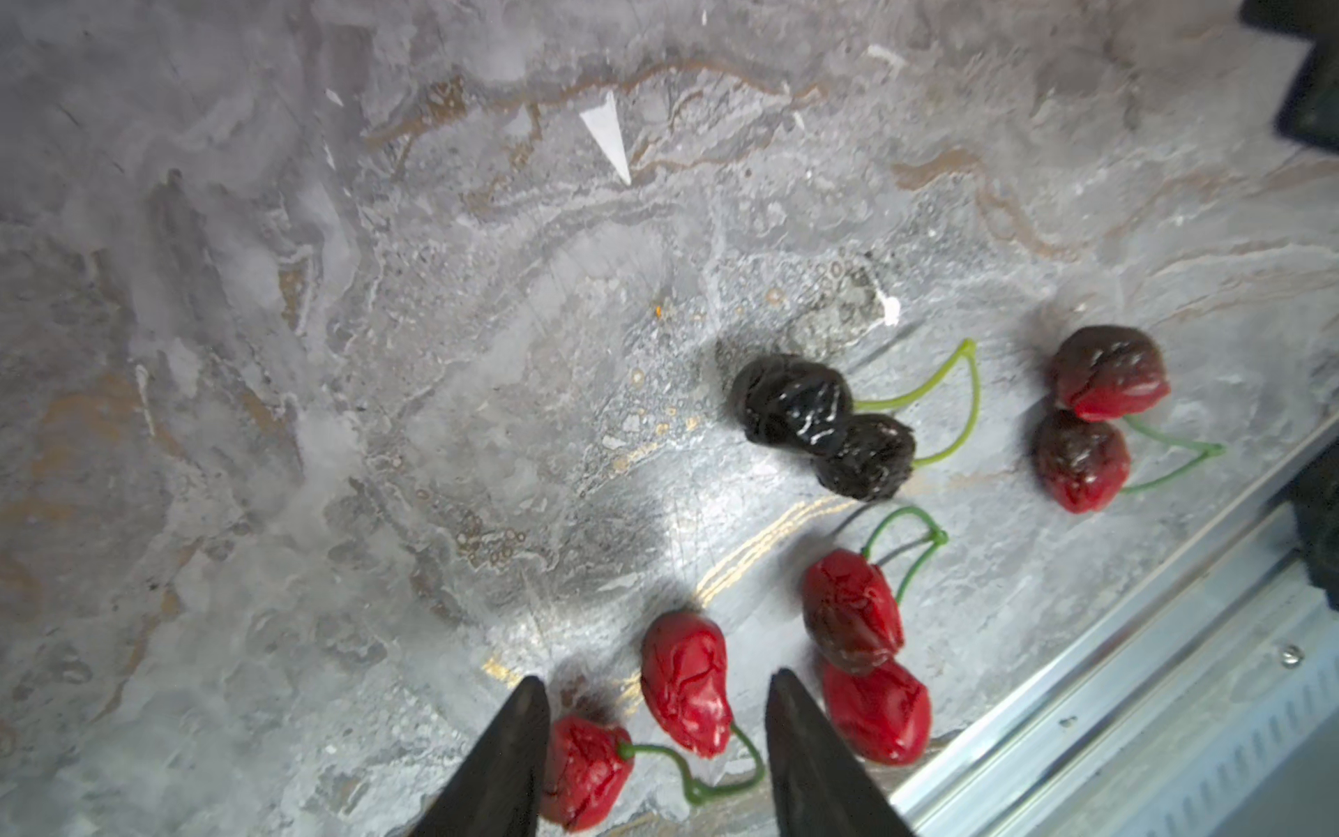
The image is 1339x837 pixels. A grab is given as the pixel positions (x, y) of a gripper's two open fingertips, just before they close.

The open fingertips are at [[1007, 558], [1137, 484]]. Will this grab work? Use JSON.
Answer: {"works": false, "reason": "slips"}

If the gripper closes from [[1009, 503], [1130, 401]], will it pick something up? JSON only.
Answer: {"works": true}

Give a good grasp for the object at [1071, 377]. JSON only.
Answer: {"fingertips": [[1004, 511], [1139, 442]]}

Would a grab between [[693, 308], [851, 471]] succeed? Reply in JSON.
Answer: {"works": true}

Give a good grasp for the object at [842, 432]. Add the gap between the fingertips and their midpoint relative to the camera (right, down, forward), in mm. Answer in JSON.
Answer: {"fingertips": [[749, 482], [782, 316]], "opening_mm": 44, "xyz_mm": [30, -8, 130]}

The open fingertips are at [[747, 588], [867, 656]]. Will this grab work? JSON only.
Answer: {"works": true}

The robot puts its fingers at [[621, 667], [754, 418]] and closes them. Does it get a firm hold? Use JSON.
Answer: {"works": false, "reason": "misses"}

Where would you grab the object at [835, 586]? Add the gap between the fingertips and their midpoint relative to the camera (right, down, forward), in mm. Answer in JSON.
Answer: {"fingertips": [[796, 693], [907, 464]], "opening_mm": 74, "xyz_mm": [60, 43, 144]}

